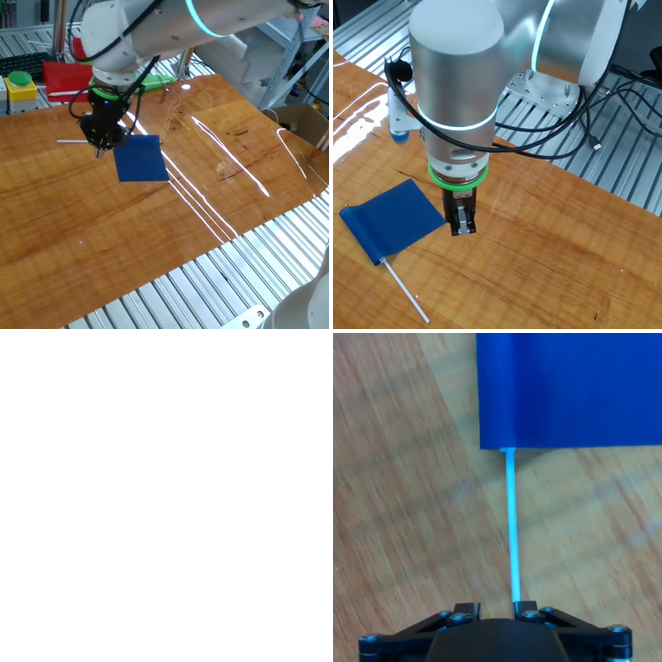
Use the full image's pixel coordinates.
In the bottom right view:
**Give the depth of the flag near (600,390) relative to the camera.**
Close to 28.3 centimeters.

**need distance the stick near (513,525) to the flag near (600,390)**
About 11.0 centimeters apart.

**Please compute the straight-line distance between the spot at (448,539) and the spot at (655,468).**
15.3 centimeters or so.

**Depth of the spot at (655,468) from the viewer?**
I'd estimate 28.9 centimeters.

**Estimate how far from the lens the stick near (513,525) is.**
It's about 28.8 centimeters away.

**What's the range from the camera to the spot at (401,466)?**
I'd estimate 28.2 centimeters.

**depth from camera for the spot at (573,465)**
Roughly 28.7 centimeters.

